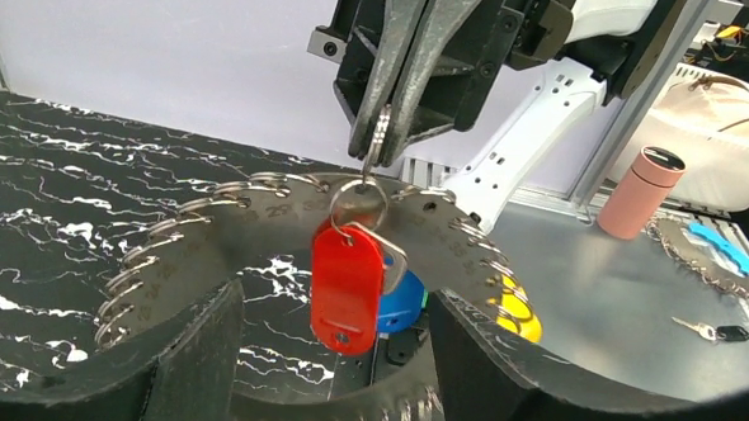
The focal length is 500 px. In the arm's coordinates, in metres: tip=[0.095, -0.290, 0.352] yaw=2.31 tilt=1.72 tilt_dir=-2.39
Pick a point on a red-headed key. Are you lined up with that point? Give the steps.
Red-headed key: at (347, 259)
Spot straight below the gripper: (336, 307)
Error right in the image ≈ 0.000 m
Error up in the image ≈ 0.006 m
Image right, in the arm's axes = (cos(yaw), sin(yaw)) = (cos(2.31), sin(2.31)) = (-0.674, 0.739)
Image up, in the arm's axes = (-sin(yaw), cos(yaw)) = (-0.739, -0.674)
Move = error right * image right + error up * image up = 0.000 * (-0.674, 0.739) + 0.006 * (-0.739, -0.674) = (-0.004, -0.004) m
Goal = tip + move = (0.095, -0.290) + (-0.004, -0.004) = (0.091, -0.294) m
Distance to move = sqrt((-0.004)^2 + (-0.004)^2) = 0.006 m
Lined up (within 0.02 m)? 0.006 < 0.02, so yes
